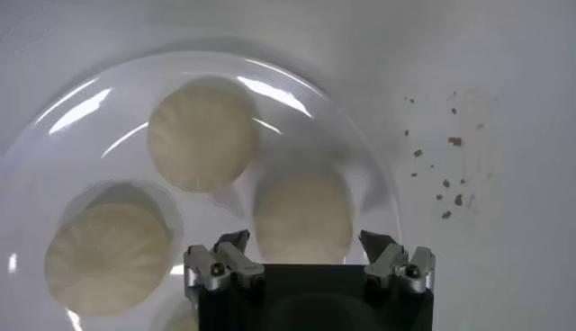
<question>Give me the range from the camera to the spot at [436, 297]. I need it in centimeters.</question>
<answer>Maybe 26.9cm.</answer>
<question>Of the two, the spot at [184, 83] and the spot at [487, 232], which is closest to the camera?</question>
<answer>It looks like the spot at [184, 83] is nearer.</answer>
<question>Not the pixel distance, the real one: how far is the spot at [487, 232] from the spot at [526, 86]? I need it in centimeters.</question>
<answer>Close to 14.7cm.</answer>
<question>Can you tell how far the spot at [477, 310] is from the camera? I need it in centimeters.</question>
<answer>The camera is 27.4cm from the spot at [477, 310].</answer>
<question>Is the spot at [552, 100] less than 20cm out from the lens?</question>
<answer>No</answer>
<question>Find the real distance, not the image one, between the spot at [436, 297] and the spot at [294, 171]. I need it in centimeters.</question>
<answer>Close to 17.6cm.</answer>
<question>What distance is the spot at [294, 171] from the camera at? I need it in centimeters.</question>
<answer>Roughly 25.3cm from the viewpoint.</answer>
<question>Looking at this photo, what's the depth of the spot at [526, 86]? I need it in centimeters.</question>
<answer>It's 28.3cm away.</answer>
